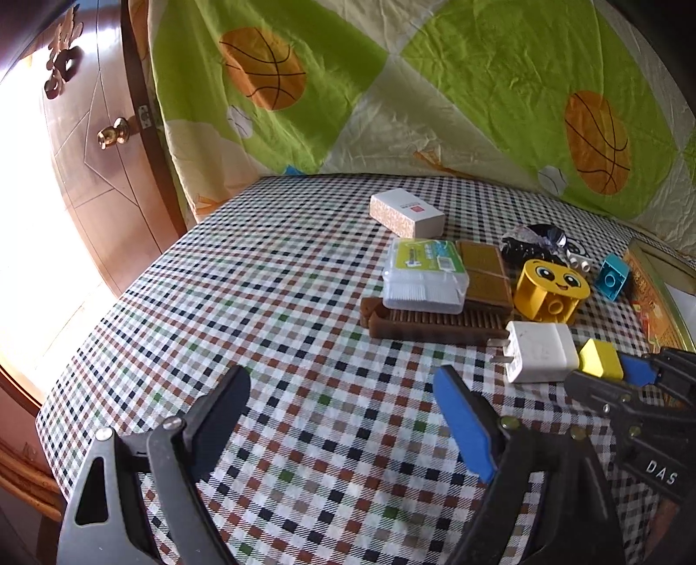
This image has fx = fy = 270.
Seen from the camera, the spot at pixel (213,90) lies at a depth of 316 mm.
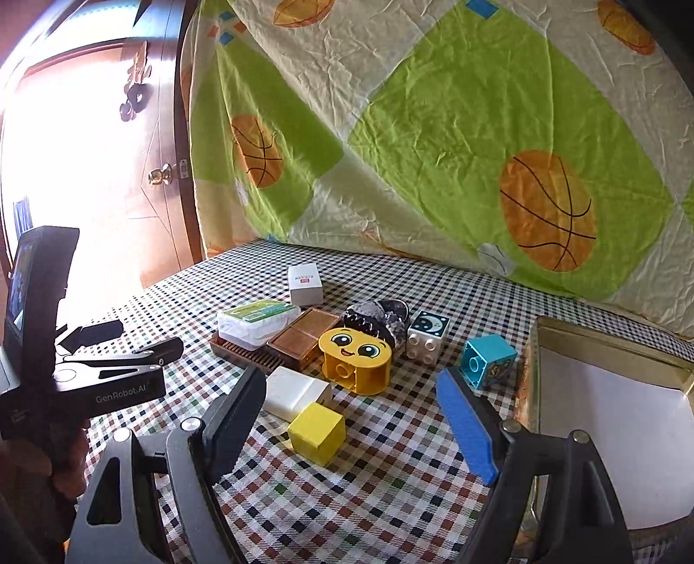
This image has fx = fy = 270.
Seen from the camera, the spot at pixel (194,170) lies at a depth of 518 mm.
